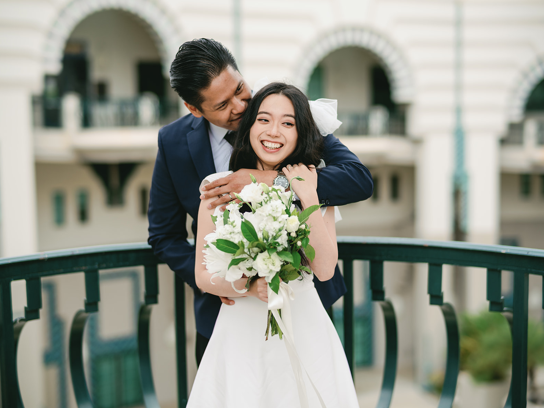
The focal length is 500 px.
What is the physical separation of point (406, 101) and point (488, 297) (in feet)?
31.7

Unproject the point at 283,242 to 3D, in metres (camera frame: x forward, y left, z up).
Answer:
(1.43, -0.03, -0.11)

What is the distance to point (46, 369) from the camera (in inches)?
389

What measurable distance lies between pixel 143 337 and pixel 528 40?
38.0ft

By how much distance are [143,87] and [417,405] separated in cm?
887

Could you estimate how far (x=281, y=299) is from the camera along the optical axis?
1461 millimetres

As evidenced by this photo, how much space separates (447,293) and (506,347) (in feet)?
8.40

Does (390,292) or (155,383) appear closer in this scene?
(155,383)

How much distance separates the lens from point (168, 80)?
10.7m

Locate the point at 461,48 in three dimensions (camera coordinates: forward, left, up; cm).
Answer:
(1094, -416, 340)

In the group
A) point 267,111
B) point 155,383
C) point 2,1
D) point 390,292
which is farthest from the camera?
point 390,292

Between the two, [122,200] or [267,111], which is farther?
[122,200]

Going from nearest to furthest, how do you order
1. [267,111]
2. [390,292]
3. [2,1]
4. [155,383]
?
[267,111] < [2,1] < [155,383] < [390,292]

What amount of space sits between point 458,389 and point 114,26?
10.2 metres

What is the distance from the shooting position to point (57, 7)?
8.56 meters

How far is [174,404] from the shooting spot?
34.2 feet

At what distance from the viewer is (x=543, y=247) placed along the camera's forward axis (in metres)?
13.2

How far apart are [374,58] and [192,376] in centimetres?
835

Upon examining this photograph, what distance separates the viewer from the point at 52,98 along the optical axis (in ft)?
31.6

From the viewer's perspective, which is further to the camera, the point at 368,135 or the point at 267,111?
the point at 368,135

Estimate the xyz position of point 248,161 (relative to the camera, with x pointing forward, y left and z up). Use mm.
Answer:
(1785, 84, 154)

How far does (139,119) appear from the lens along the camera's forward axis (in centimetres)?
958

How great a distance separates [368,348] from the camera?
12310 mm
